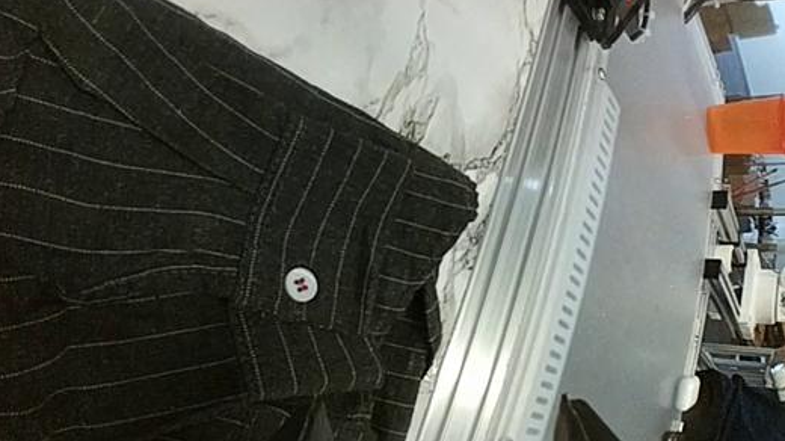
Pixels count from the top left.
If the pinstriped cloth seen at (145, 174) were picked up and set down at the white button seen at (299, 281), it would have traveled across the image to the right.
The pinstriped cloth seen at (145, 174) is the target; the vertical direction the white button seen at (299, 281) needs to travel in the image is up.
